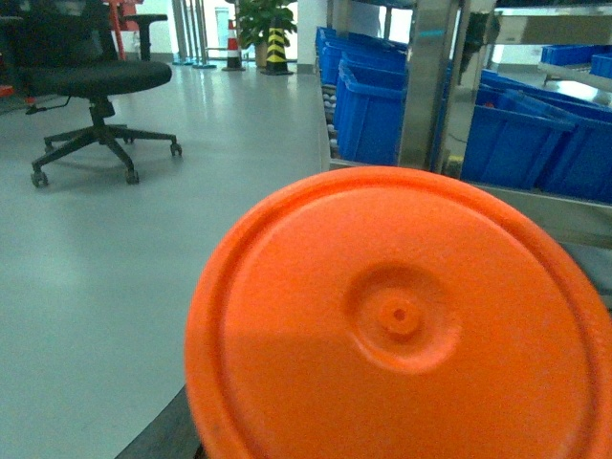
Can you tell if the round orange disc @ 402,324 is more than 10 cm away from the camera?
No.
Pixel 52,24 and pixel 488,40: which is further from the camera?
Pixel 52,24, by depth.
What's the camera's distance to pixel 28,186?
158.1 cm or so.
